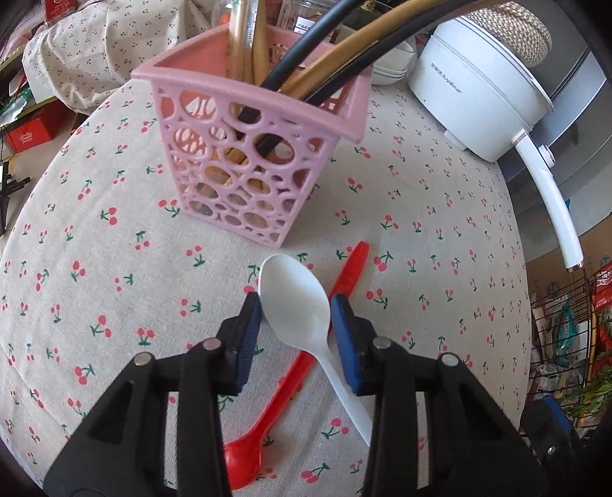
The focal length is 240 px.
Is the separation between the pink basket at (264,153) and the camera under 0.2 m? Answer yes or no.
Yes.
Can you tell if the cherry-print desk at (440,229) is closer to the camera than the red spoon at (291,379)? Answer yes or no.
No.
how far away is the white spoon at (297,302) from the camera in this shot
0.126 m.
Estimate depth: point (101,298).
0.102 m.
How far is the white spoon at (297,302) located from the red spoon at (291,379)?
0.044 m.
